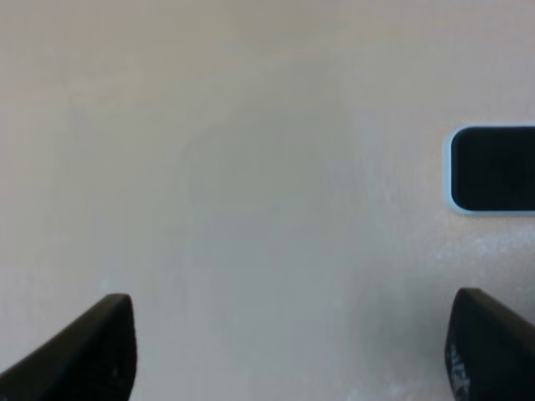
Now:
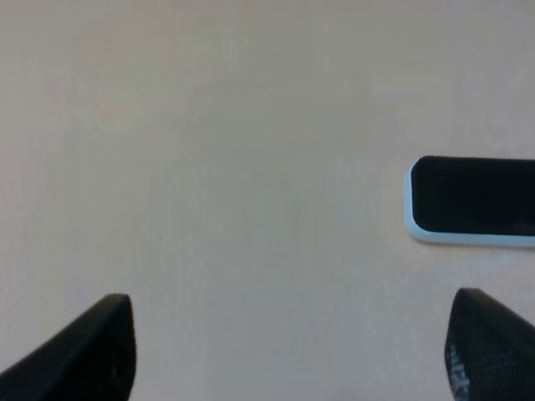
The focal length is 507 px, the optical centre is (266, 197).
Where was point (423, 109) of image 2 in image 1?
[467, 57]
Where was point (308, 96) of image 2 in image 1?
[334, 50]
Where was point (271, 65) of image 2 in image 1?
[288, 12]
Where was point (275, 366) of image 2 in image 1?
[311, 344]
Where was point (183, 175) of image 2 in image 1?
[202, 154]
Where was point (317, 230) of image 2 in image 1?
[348, 207]
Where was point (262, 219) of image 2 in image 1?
[290, 199]
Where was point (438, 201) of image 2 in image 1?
[480, 177]
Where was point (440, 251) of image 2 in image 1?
[479, 223]
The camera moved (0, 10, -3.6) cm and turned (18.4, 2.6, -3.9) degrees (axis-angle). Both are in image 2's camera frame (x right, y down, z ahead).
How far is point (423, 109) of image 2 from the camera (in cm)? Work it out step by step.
In image 1: (467, 57)
Lens distortion: small
With the camera's turn undone = (467, 57) rotated by (-18.4, -2.6, 3.9) degrees = (438, 237)
Disparity in y = 237 − 109 = 128 px
Pixels from centre = 237 − 197 = 40 px
Depth = (focal length × move down − pixels from centre × move ahead) ÷ disparity = (507 × 10 − 40 × (-3.6)) ÷ 128 = (5070 − (-144)) ÷ 128 = 5214 ÷ 128 = 40.7 cm
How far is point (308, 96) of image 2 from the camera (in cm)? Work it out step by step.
In image 1: (334, 50)
Lens distortion: small
With the camera's turn undone = (334, 50) rotated by (-18.4, -2.6, 3.9) degrees = (312, 221)
Disparity in y = 221 − 96 = 125 px
Pixels from centre = 221 − 197 = 24 px
Depth = (focal length × move down − pixels from centre × move ahead) ÷ disparity = (507 × 10 − 24 × (-3.6)) ÷ 125 = (5070 − (-86.4)) ÷ 125 = 5156.4 ÷ 125 = 41.3 cm
